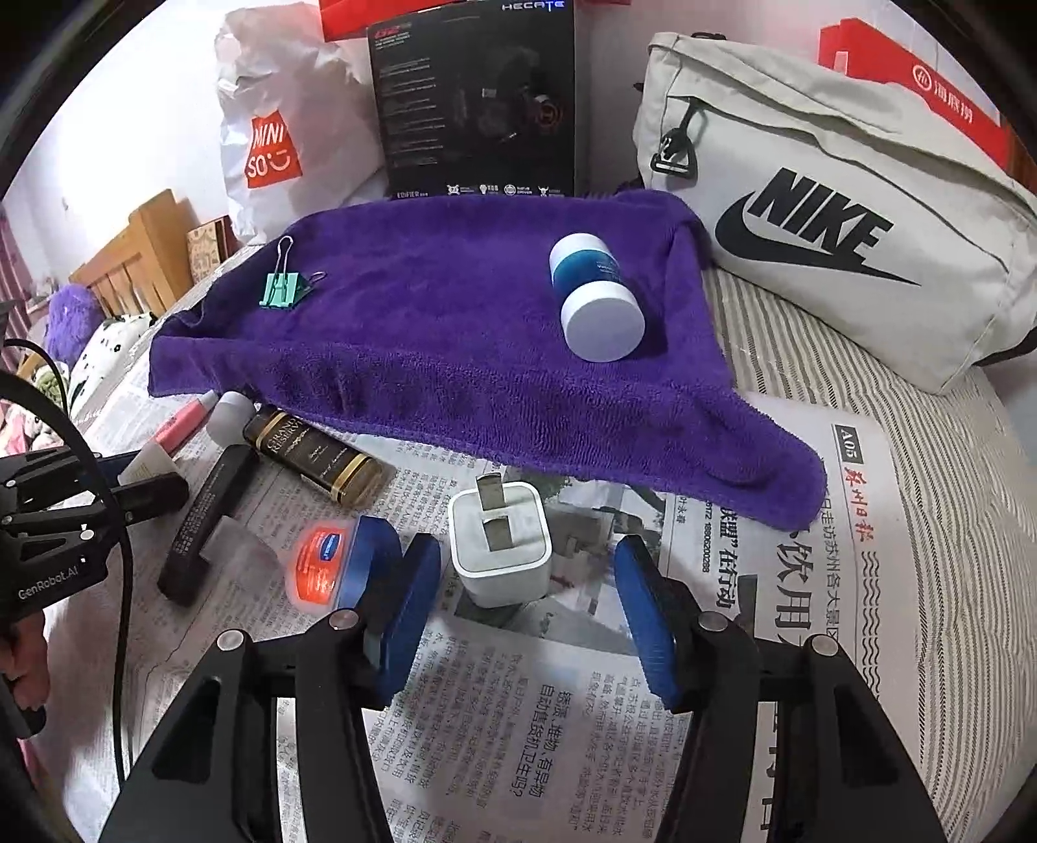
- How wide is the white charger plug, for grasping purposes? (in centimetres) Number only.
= 2.6
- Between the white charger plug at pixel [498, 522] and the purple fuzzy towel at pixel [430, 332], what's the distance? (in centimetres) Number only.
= 13.5
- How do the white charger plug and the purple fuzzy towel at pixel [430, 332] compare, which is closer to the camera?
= white charger plug
